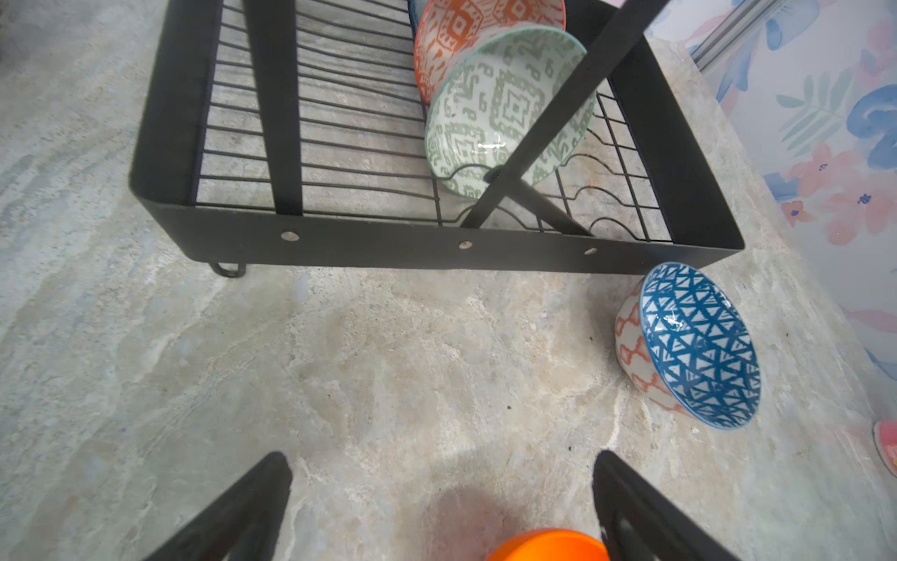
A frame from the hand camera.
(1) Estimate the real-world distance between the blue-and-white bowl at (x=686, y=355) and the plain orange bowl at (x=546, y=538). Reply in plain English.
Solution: Looks like 0.215 meters.
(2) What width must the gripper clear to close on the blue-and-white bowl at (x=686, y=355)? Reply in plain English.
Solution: 0.119 meters, roughly.
